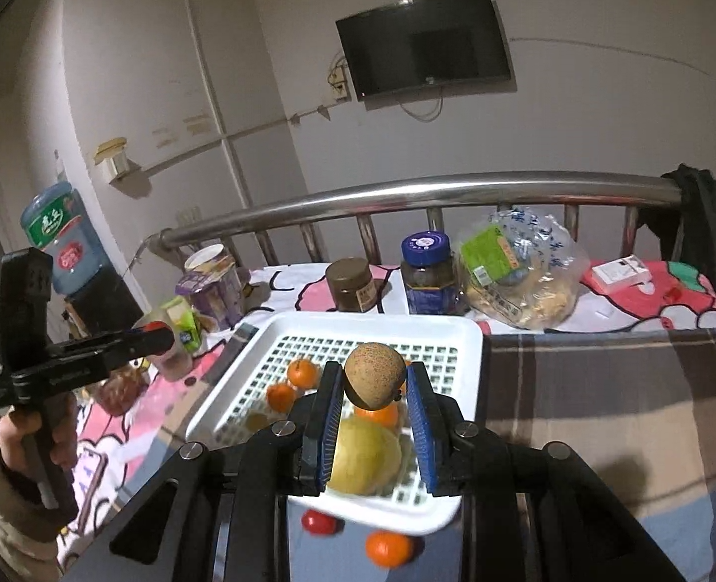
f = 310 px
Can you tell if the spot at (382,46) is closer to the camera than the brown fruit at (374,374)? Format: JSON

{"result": false}

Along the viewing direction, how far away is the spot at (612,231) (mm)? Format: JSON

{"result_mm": 1199}

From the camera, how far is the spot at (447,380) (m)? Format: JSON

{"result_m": 0.324}

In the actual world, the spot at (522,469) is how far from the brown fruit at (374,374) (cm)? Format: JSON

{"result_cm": 6.7}

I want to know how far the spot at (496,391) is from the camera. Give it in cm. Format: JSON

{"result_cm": 30.3}

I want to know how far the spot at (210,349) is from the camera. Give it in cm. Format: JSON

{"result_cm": 49.6}

